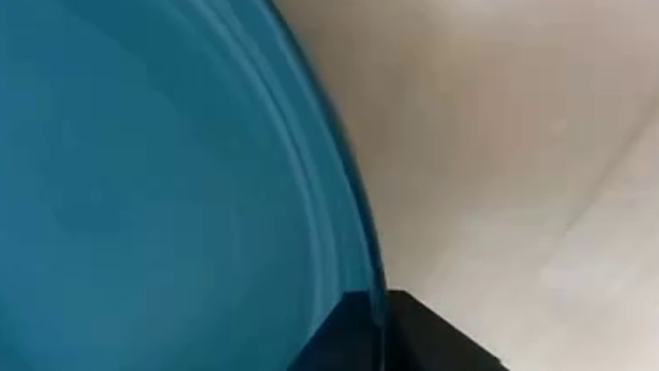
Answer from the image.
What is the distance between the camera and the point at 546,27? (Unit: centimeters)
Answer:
11.0 centimeters.
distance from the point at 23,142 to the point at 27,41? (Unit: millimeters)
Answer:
Straight line: 26 millimeters.
